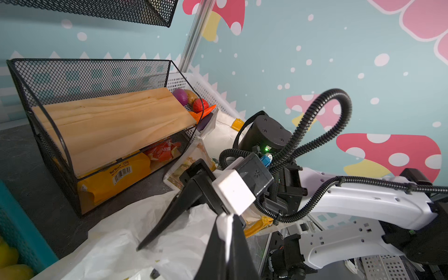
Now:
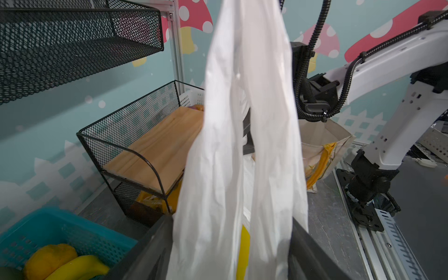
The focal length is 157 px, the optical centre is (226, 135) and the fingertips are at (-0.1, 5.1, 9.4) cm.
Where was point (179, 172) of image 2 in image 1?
[109, 161]
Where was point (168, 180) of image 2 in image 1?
[85, 165]
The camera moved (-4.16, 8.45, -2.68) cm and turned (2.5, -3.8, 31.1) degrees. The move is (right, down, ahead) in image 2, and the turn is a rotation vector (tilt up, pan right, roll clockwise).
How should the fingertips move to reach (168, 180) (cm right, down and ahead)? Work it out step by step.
Match in image 1: (85, 165)
Lens distortion: small
Corrected for the turn = (85, 165) rotated by (-2.5, 3.8, -31.1) degrees = (136, 234)
Disparity in y = 234 − 180 = 54 px
Pixels from centre = 234 − 135 = 99 px
Depth = (focal length × move down − pixels from centre × move ahead) / disparity = (157 × 8.45 − 99 × (-2.68)) / 54 = (1326.65 − (-265.32)) / 54 = 1591.97 / 54 = 29.5 cm
Right of the camera ≈ -11.1 cm
Down from the camera ≈ 7.9 cm
From the fingertips = (right, down, depth) − fingertips = (-11.1, 7.9, 29.5) − (-0.1, 5.1, 9.4) = (-11.0, 2.8, 20.1) cm
Between the fingers? no
